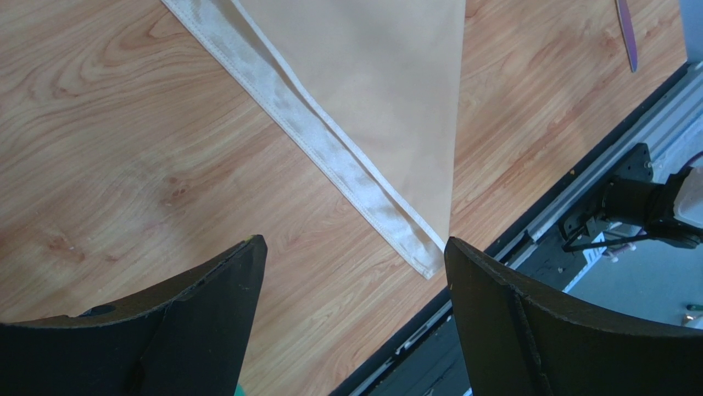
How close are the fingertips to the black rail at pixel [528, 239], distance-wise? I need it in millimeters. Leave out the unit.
407
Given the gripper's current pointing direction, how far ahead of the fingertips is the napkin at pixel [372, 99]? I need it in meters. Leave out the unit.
0.218
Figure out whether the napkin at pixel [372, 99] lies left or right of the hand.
right
